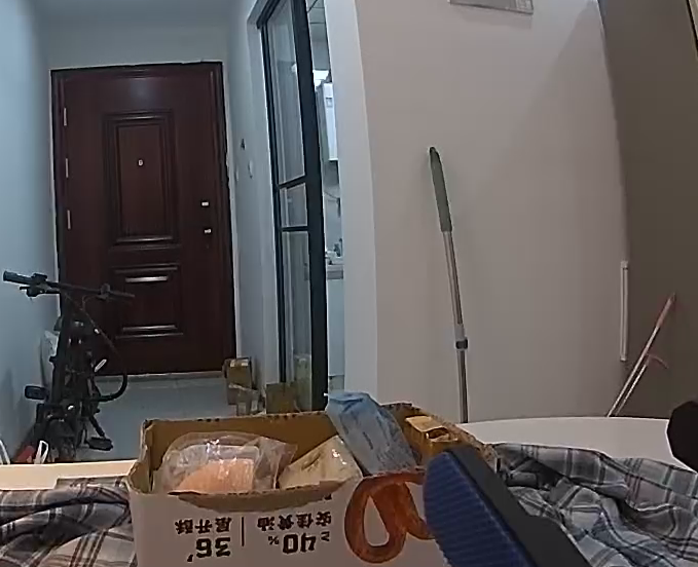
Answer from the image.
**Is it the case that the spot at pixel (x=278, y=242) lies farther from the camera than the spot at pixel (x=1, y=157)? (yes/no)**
yes

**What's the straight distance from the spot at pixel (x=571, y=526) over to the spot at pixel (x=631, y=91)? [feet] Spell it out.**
six feet

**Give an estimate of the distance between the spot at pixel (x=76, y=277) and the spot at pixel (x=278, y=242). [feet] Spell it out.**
five feet

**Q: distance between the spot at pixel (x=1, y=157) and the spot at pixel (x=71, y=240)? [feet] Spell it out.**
five feet

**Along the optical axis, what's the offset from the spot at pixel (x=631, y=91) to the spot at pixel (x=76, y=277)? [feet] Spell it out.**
seven feet

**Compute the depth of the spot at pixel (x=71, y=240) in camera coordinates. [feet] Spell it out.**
thirteen feet

